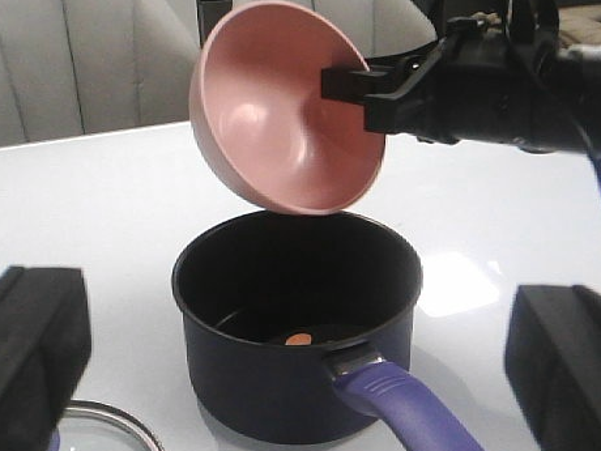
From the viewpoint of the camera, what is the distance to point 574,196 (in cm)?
70.8

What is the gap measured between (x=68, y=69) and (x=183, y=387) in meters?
1.00

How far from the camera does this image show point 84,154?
82.9cm

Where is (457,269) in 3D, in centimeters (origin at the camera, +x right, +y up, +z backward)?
(14.3, -4.0, -58.7)

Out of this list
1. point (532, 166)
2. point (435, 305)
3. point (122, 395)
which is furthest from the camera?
point (532, 166)

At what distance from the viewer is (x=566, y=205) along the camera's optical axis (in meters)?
0.69

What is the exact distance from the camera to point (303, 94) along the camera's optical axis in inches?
16.84

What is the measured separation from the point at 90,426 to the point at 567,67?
1.206ft

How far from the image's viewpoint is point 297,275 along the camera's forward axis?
533mm

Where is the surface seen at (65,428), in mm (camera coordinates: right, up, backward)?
(-155, -133, -441)

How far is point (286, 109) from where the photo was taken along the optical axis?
0.43m

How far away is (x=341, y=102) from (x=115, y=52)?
998mm

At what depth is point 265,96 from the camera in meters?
0.42

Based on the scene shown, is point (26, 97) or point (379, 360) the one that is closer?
point (379, 360)

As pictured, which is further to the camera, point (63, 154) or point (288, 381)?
point (63, 154)

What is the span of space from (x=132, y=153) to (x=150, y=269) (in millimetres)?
283

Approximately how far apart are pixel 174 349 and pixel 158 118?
2.928ft

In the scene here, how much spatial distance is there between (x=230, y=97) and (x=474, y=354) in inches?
10.38

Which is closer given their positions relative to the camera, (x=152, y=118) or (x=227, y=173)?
(x=227, y=173)

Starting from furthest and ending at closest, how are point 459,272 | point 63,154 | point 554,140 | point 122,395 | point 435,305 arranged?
point 63,154 > point 459,272 > point 435,305 > point 122,395 > point 554,140

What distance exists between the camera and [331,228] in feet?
1.64

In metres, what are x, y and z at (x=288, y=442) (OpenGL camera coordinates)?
(-0.008, -0.136, -0.420)

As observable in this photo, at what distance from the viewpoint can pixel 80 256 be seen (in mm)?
619
